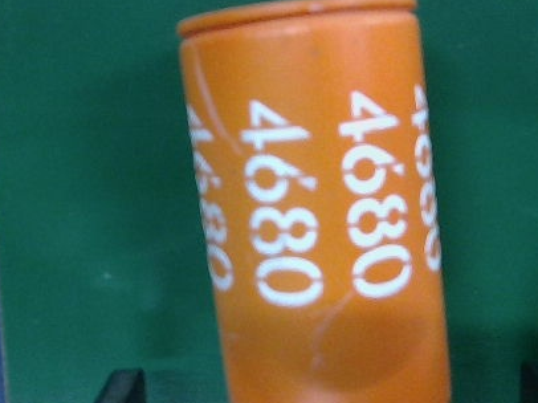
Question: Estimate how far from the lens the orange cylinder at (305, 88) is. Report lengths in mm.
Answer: 103

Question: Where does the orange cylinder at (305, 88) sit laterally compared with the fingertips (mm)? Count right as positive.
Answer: -8

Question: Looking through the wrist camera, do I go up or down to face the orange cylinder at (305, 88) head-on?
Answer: up

